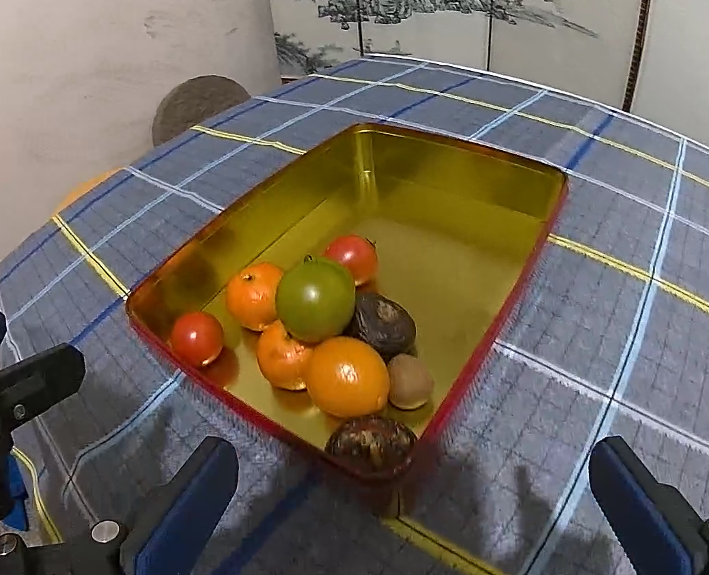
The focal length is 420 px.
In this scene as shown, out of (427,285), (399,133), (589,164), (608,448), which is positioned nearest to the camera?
(608,448)

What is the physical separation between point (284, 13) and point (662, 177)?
5.386 feet

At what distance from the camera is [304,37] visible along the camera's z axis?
147.7 cm

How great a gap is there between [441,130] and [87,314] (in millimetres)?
377

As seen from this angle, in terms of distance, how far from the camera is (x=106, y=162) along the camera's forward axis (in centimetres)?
137.5

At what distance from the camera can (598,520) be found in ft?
0.460

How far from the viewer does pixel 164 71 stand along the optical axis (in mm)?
1383

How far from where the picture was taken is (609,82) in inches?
27.96

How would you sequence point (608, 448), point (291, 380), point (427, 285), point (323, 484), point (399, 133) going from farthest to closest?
point (399, 133) > point (427, 285) > point (291, 380) > point (323, 484) > point (608, 448)

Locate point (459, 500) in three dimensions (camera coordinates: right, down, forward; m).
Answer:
(0.044, 0.093, 0.161)

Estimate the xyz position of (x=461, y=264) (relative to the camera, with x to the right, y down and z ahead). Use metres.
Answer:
(0.069, -0.015, 0.265)

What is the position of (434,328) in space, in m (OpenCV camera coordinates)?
(0.044, 0.023, 0.231)

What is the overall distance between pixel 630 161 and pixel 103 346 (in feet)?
1.652

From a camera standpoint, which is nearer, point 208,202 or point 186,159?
point 208,202

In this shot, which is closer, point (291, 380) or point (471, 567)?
point (471, 567)

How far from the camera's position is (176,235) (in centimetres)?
33.3

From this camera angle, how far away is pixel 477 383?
20.2 cm

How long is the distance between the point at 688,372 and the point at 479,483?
0.475 feet

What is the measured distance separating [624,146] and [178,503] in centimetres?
49.8

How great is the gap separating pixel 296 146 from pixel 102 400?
0.308m

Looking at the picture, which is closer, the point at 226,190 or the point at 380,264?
the point at 380,264

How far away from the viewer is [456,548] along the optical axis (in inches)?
5.74

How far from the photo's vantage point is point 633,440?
0.163 metres
